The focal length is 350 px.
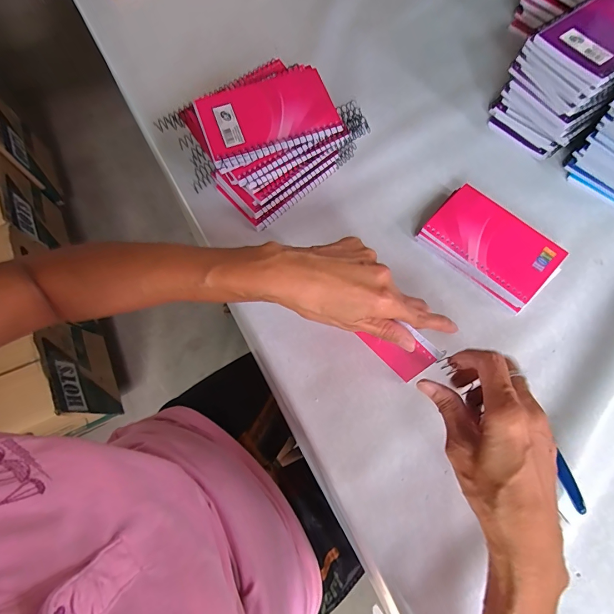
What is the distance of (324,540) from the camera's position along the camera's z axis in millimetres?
437

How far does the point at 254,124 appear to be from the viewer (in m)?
0.350

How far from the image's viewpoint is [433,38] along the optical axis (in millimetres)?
518

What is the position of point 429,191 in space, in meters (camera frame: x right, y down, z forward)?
(0.150, -0.141, 0.432)

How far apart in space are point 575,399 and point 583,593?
0.158 metres

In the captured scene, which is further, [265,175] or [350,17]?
[350,17]

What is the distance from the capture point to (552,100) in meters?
0.384

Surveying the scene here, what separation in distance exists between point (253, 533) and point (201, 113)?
43.0cm

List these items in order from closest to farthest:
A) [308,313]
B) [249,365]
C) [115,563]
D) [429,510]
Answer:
[115,563] < [308,313] < [429,510] < [249,365]

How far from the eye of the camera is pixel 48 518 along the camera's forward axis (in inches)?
7.49

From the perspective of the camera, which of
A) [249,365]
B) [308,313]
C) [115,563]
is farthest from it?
[249,365]

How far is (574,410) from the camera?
334 mm

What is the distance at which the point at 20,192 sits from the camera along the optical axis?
3.571 feet

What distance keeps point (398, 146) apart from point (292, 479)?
0.477m

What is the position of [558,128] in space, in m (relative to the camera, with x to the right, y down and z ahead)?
(0.277, -0.197, 0.391)

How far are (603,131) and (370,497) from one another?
1.495 ft

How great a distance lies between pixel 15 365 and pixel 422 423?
3.007ft

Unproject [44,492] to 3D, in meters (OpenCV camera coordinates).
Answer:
(-0.149, 0.105, 0.200)

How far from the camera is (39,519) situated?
18.6 cm

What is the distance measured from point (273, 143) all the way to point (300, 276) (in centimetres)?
15.6

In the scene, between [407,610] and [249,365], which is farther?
[249,365]

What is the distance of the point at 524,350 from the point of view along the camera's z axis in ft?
1.197

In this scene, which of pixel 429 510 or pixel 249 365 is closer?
pixel 429 510
